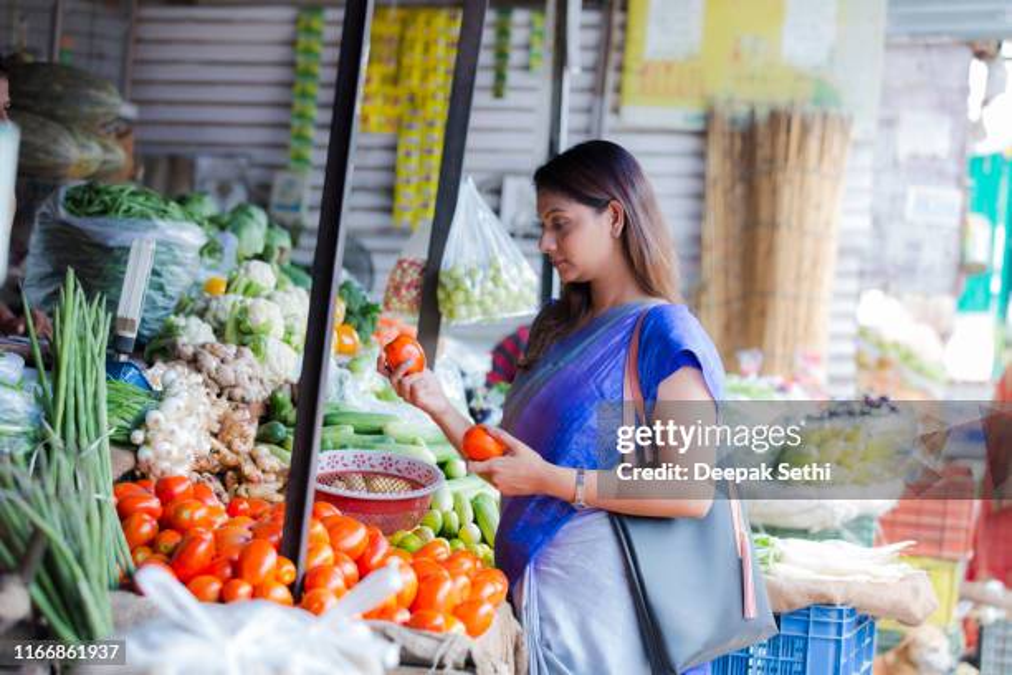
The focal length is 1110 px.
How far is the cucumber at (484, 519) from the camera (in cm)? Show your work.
Opposite edges: (483, 492), (492, 547)
Actual span ≈ 20.6 cm
Span in pixels = sqrt((492 - 483)^2 + (547 - 492)^2) = 56 px
Distance = focal length * actual span / span in pixels = 1110 * 20.6 / 56 = 408.3 cm
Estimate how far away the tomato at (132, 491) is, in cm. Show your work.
Opposite edges: (115, 497), (149, 491)
Actual span ≈ 9.1 cm
Span in pixels = sqrt((149 - 115)^2 + (497 - 491)^2) = 35 px
Distance = focal length * actual span / span in pixels = 1110 * 9.1 / 35 = 288.6 cm
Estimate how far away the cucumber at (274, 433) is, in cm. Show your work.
Opposite edges: (257, 433), (288, 433)
Actual span ≈ 11.2 cm
Span in pixels = 288 - 257 = 31 px
Distance = focal length * actual span / span in pixels = 1110 * 11.2 / 31 = 401.0 cm
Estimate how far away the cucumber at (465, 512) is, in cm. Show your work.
Opposite edges: (459, 492), (469, 524)
Actual span ≈ 12.1 cm
Span in pixels = sqrt((469 - 459)^2 + (524 - 492)^2) = 34 px
Distance = focal length * actual span / span in pixels = 1110 * 12.1 / 34 = 395.0 cm
